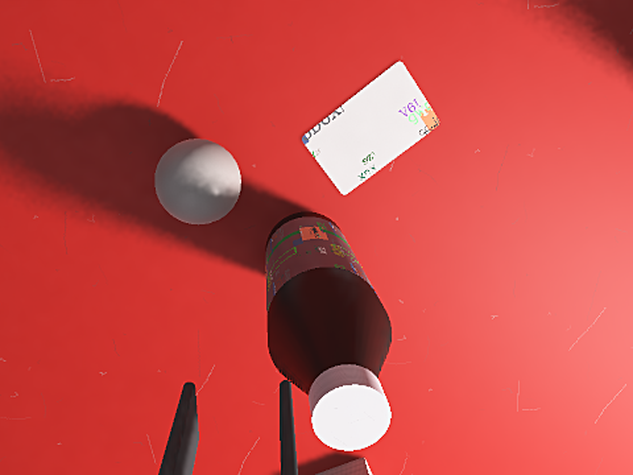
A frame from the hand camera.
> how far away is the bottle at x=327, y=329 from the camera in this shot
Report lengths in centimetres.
Somewhere near 19.8 cm.
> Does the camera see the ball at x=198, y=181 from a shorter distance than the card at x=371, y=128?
Yep
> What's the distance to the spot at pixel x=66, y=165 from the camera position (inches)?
Around 12.2 in.
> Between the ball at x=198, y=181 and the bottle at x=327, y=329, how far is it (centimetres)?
It comes to 12.8 cm.
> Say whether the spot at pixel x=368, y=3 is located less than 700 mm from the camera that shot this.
Yep
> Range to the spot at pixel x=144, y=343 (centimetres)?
Maybe 36.0 cm.
